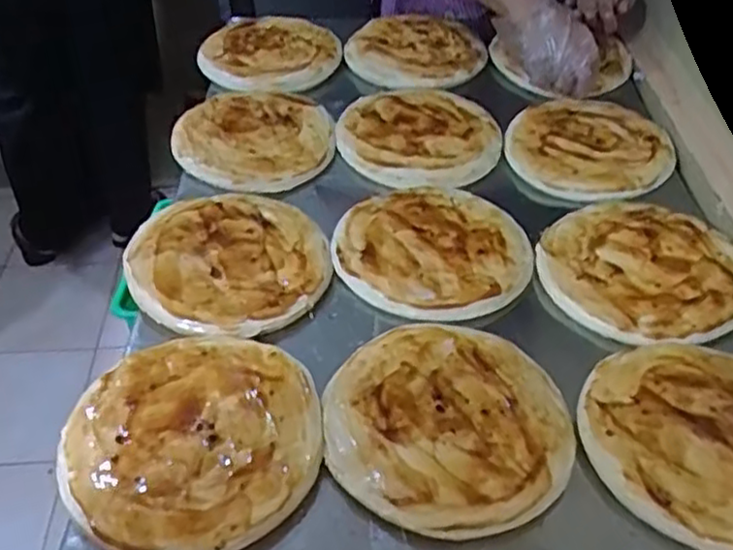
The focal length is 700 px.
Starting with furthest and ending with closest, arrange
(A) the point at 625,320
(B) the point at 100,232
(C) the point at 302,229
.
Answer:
(B) the point at 100,232 > (C) the point at 302,229 > (A) the point at 625,320

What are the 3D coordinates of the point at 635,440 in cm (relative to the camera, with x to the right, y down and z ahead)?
(21.4, 13.1, 56.0)

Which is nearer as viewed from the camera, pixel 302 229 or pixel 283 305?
pixel 283 305

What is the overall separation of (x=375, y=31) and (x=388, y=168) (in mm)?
293

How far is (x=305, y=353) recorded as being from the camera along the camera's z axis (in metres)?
0.658

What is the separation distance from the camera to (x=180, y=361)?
24.33 inches

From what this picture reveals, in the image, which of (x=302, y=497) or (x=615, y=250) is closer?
(x=302, y=497)

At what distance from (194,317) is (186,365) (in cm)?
5.7

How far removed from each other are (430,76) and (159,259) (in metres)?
0.463

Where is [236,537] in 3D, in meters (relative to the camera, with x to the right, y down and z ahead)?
(-0.093, 0.187, 0.501)

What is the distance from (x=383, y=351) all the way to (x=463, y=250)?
16.3 centimetres

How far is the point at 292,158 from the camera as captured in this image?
0.844 m

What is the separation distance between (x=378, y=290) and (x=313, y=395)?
0.456 feet

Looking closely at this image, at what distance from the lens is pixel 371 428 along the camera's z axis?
0.561 meters

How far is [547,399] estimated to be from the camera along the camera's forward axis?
58.3 centimetres

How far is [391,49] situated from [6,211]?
1.454 m

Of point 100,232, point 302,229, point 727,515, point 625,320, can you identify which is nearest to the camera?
point 727,515

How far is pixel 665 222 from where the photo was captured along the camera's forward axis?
0.763 metres

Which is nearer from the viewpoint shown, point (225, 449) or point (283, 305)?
point (225, 449)

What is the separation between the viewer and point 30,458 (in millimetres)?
1492

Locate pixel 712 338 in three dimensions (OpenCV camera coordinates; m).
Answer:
(0.323, 0.059, 0.660)

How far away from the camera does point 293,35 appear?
1040 millimetres

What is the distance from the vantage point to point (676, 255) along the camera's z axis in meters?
0.721
